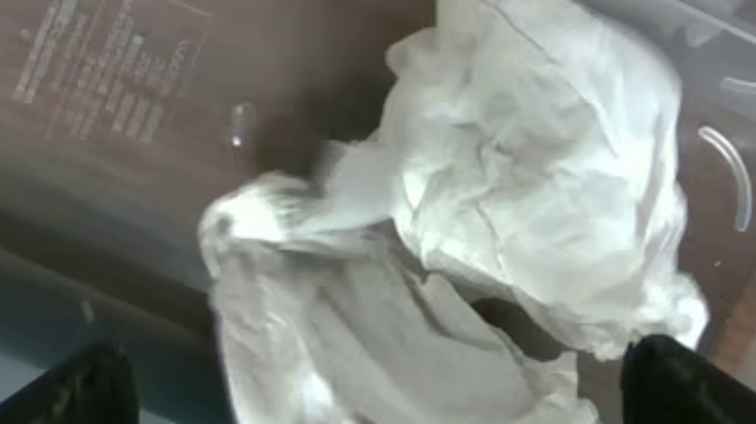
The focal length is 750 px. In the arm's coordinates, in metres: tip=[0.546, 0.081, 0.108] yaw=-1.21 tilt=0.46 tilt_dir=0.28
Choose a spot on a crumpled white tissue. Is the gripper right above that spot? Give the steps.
Crumpled white tissue: at (525, 179)
Where the gripper would land: (353, 263)
Offset right in the image ≈ 0.038 m
Offset up in the image ≈ 0.019 m
Image right, in the arm's axes = (cos(yaw), sin(yaw)) = (cos(-1.21), sin(-1.21)) = (0.353, -0.936)
Image up, in the arm's axes = (-sin(yaw), cos(yaw)) = (0.936, 0.353)
Move = offset right × image right + offset up × image up = 0.038 × (0.353, -0.936) + 0.019 × (0.936, 0.353) = (0.031, -0.029) m
Goal = tip + move = (0.546, 0.081) + (0.031, -0.029) = (0.577, 0.052) m
Distance to move = √(0.031² + (-0.029)²) = 0.042 m
Lined up (within 0.02 m)? 0.042 ≥ 0.02, so no
